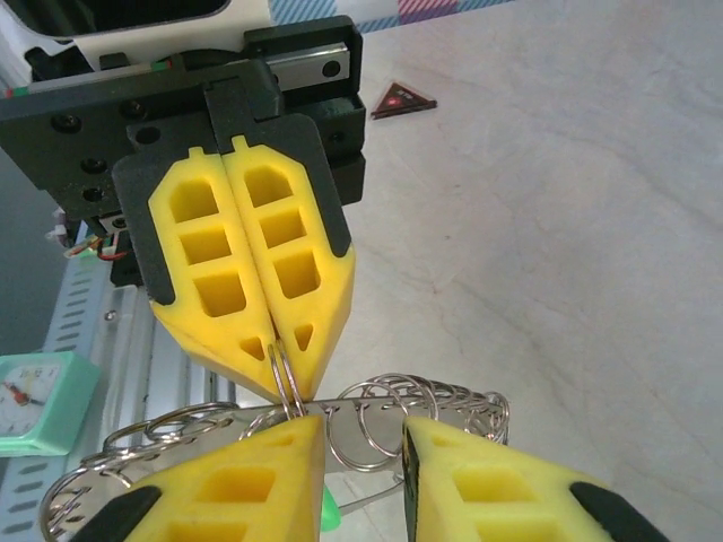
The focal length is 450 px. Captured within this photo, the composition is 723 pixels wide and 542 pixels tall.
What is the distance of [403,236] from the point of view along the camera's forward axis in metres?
0.362

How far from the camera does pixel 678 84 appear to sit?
43.6 cm

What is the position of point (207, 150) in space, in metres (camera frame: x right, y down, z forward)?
(-0.039, -0.032, 0.115)

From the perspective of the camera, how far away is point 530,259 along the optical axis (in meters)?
0.332

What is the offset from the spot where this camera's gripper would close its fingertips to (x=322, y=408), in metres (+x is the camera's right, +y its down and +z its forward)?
(-0.010, -0.002, 0.015)

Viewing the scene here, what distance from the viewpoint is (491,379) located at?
0.918 ft

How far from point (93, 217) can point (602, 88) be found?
48.4cm

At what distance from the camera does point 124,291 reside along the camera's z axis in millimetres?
362

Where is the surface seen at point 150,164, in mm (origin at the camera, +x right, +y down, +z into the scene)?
(-51, -27, 110)

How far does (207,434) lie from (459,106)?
43.6 cm

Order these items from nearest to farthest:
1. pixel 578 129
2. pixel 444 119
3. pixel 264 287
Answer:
pixel 264 287, pixel 578 129, pixel 444 119

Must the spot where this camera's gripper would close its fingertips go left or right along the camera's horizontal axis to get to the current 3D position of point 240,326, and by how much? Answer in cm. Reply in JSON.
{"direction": "left", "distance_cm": 2.9}

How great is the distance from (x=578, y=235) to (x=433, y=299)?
4.98 inches

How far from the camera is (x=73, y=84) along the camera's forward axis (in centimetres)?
11.4

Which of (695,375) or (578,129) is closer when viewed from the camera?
(695,375)

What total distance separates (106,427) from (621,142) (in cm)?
47.2

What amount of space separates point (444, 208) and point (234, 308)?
11.38 inches

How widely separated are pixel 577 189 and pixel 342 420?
341 mm

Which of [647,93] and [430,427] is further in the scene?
[647,93]

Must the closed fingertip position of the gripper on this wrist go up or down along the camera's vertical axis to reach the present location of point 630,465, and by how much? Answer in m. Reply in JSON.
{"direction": "down", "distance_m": 0.071}

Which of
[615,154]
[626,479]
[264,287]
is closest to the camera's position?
[264,287]

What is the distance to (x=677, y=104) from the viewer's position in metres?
0.417

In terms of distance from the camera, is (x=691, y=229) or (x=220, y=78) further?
(x=691, y=229)

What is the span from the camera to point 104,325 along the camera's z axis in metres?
0.344

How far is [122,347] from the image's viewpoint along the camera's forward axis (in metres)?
0.330

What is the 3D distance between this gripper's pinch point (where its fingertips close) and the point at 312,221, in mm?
53

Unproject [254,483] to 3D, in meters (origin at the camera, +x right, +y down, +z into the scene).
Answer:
(-0.016, 0.034, 0.071)
